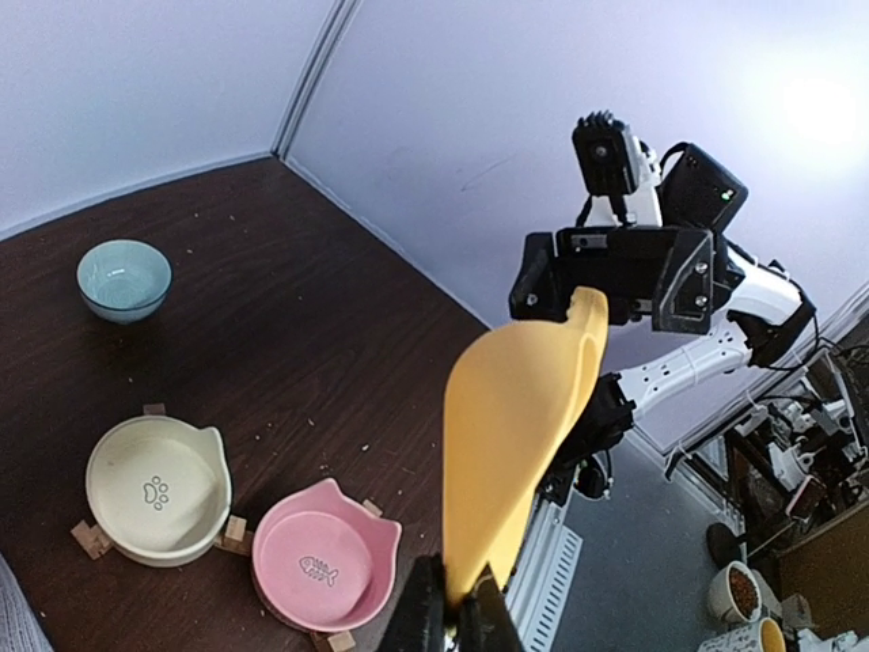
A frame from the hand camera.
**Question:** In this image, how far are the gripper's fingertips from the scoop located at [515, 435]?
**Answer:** Approx. 0.036 m

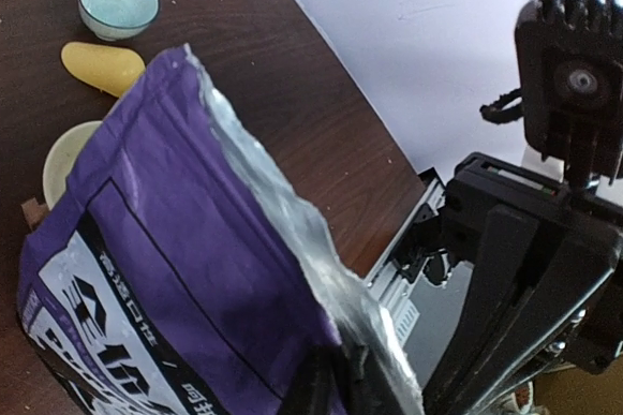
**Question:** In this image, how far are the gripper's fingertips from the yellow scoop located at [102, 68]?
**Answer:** Approx. 0.415 m

